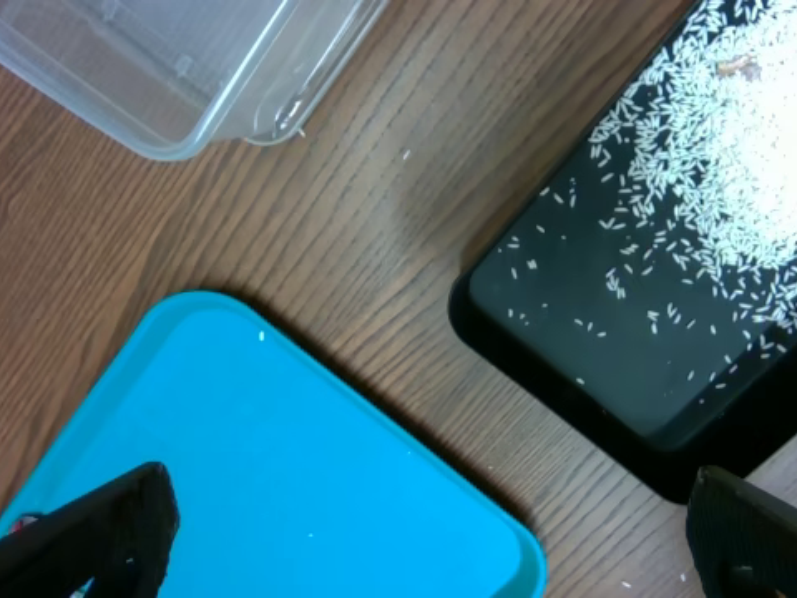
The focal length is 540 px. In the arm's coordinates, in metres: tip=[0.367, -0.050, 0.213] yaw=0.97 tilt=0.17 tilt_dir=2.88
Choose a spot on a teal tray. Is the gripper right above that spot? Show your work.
Teal tray: pixel (327, 512)
Spot straight below the gripper: (452, 254)
Offset right in the picture: about -0.080 m
Offset up in the picture: about -0.176 m
Picture right, in the arm's axes = (cos(yaw), sin(yaw)) = (cos(0.97), sin(0.97)) = (0.565, 0.825)
Picture up, in the arm's axes = (-sin(yaw), cos(yaw)) = (-0.825, 0.565)
Move = offset right * picture right + offset up * picture up = -0.080 * (0.565, 0.825) + (-0.176) * (-0.825, 0.565) = (0.100, -0.165) m
New position = tip + move = (0.367, -0.050) + (0.100, -0.165) = (0.467, -0.215) m
Distance to move = sqrt(0.100^2 + (-0.165)^2) = 0.193 m
Lined up (within 0.02 m)? 0.193 >= 0.02, so no
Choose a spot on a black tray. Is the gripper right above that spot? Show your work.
Black tray: pixel (668, 432)
Spot straight below the gripper: (452, 254)
Offset right in the picture: about 0.132 m
Offset up in the picture: about -0.106 m
Picture right, in the arm's axes = (cos(yaw), sin(yaw)) = (cos(0.97), sin(0.97)) = (0.565, 0.825)
Picture up, in the arm's axes = (-sin(yaw), cos(yaw)) = (-0.825, 0.565)
Move = offset right * picture right + offset up * picture up = 0.132 * (0.565, 0.825) + (-0.106) * (-0.825, 0.565) = (0.162, 0.049) m
New position = tip + move = (0.367, -0.050) + (0.162, 0.049) = (0.529, -0.001) m
Distance to move = sqrt(0.162^2 + 0.049^2) = 0.169 m
Lined up (within 0.02 m)? 0.169 >= 0.02, so no
